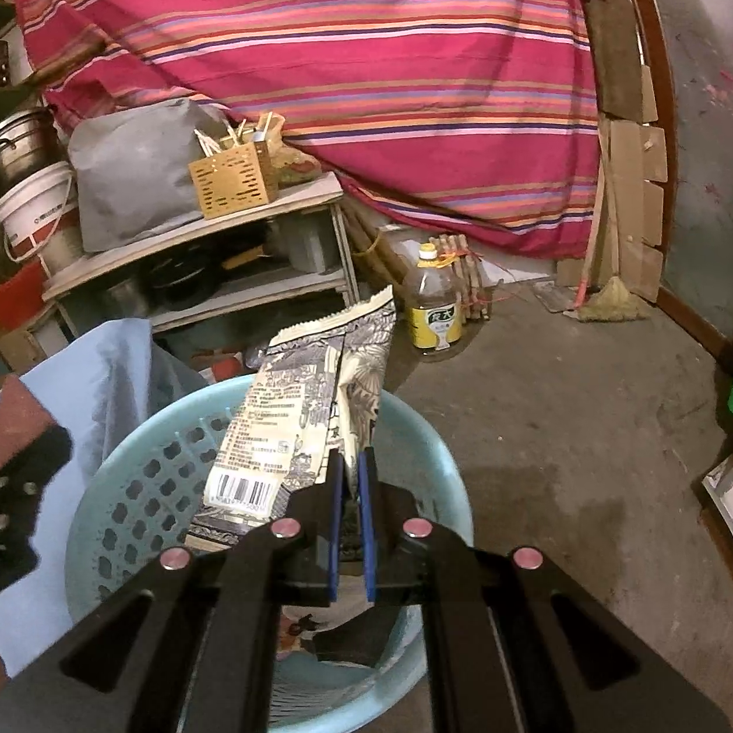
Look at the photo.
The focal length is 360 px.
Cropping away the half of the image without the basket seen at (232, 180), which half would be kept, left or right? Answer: left
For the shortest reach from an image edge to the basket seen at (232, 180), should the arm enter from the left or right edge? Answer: left
